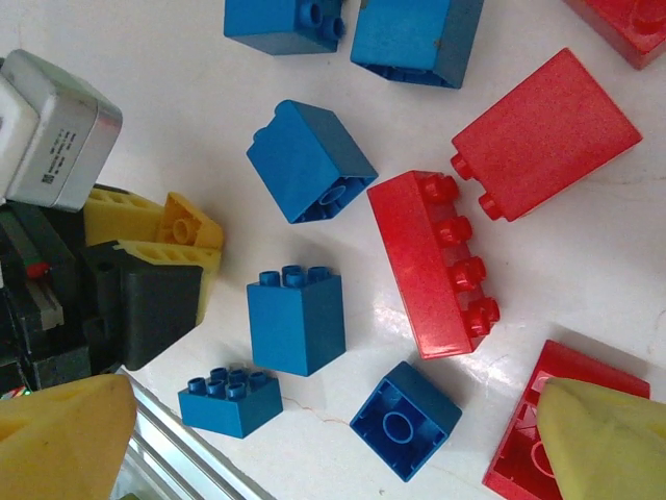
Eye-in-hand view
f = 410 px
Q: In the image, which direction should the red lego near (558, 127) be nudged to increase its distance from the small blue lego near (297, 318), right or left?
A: Right
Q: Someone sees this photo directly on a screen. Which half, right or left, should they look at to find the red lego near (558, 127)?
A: Right
